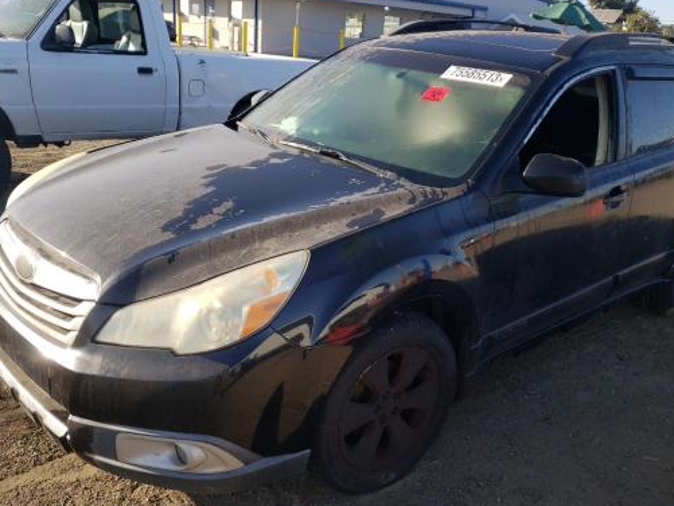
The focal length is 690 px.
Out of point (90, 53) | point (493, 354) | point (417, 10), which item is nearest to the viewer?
point (493, 354)

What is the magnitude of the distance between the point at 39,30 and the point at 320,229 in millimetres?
4843

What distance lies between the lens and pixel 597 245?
3.59 metres

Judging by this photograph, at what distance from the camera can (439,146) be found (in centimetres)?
319

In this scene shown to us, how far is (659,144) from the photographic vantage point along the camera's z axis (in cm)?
400

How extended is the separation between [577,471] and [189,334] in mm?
1985

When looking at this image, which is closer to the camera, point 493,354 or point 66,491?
point 66,491

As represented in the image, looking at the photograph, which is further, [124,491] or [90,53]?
[90,53]

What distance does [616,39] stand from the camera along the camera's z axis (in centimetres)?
377

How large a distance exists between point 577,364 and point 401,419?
1793 millimetres

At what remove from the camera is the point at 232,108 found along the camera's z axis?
7.37 m

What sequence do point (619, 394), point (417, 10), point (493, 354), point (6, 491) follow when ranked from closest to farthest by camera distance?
point (6, 491)
point (493, 354)
point (619, 394)
point (417, 10)

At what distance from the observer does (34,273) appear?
2541 millimetres

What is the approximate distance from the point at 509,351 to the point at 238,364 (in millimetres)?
1660

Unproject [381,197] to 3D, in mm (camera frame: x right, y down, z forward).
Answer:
(182, -228, 2820)

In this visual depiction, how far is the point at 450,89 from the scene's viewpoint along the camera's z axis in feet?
11.2

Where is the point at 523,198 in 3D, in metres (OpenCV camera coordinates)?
(0.84, -0.25, 3.09)

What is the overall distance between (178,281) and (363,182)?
1.01m

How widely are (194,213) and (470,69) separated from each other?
166 cm

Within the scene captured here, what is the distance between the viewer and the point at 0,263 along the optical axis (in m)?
2.82

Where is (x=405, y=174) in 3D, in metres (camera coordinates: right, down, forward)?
(0.31, -0.35, 3.07)

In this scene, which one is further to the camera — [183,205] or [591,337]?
[591,337]

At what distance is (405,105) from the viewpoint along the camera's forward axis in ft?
11.4
